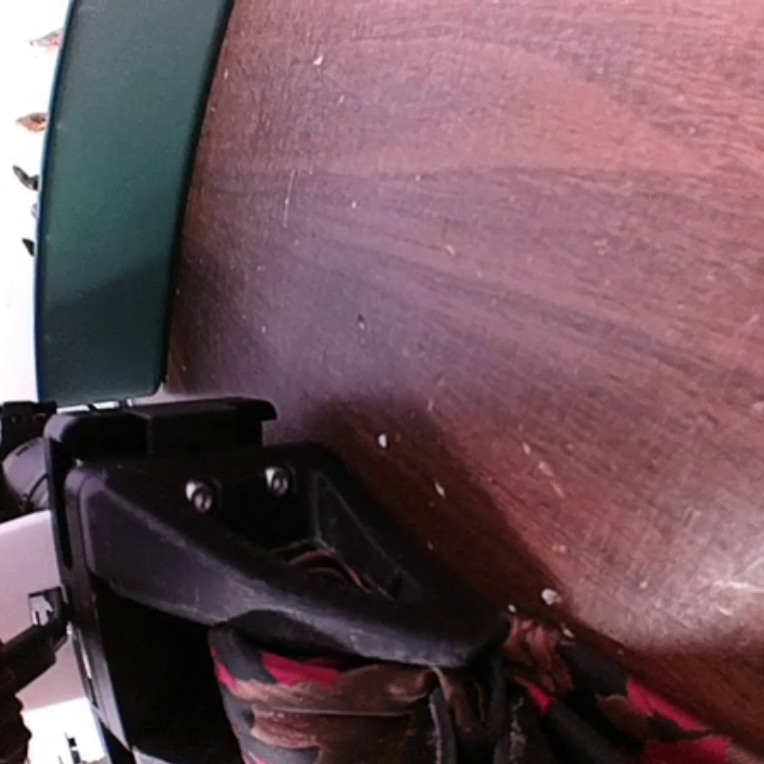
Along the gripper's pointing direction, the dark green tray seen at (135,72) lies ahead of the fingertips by 207 millimetres.
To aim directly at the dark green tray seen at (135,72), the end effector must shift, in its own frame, up.
